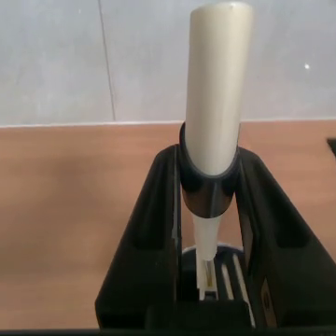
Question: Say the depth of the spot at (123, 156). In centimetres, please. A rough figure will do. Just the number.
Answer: 66

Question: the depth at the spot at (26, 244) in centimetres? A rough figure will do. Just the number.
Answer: 53

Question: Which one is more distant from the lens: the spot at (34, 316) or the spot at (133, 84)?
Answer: spot at (133, 84)

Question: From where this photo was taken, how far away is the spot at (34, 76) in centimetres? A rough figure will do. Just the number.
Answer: 62

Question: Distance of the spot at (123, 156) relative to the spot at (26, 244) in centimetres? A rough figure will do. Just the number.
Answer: 25

